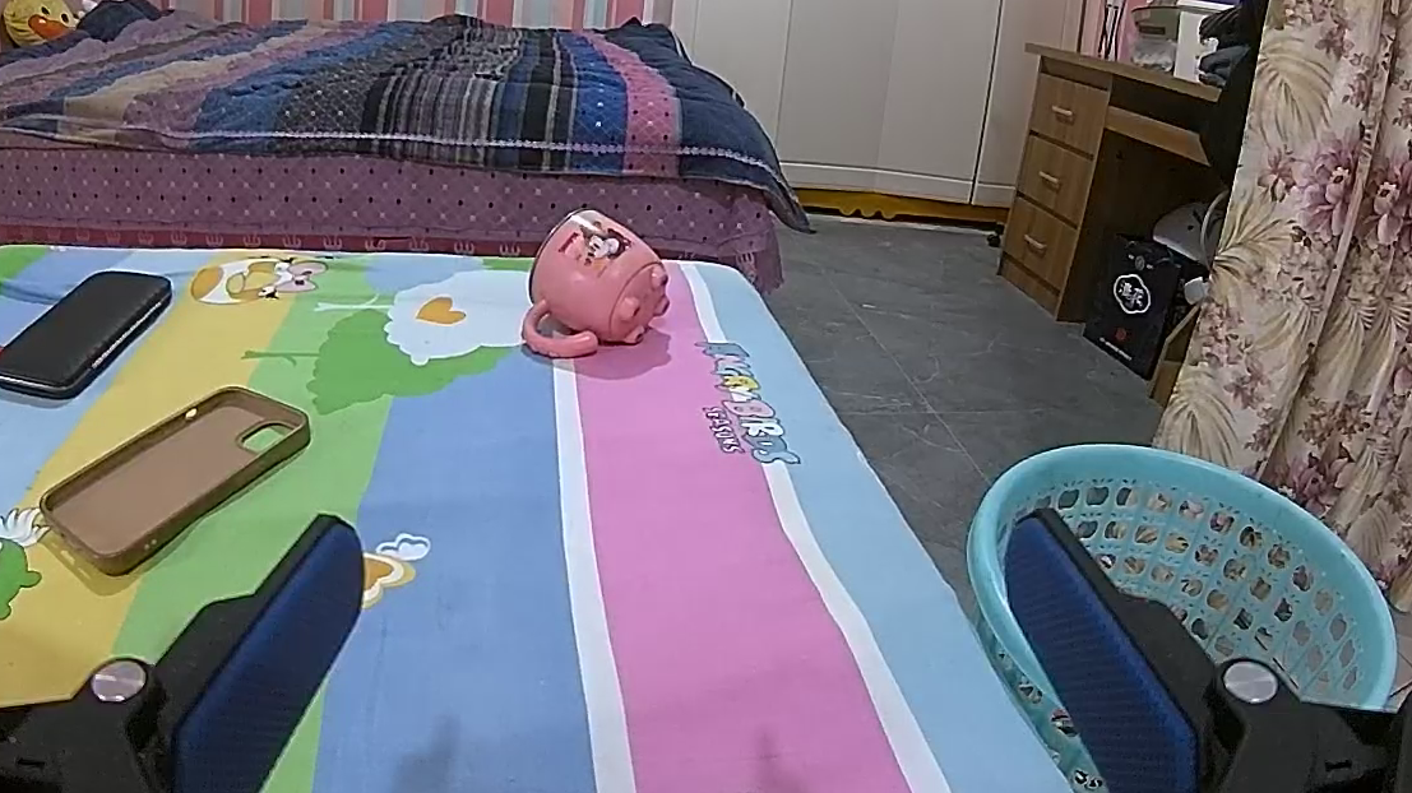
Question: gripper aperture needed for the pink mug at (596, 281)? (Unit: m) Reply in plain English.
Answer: 0.089m wide.

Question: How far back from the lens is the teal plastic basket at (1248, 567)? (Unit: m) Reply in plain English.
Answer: Maybe 0.368m.

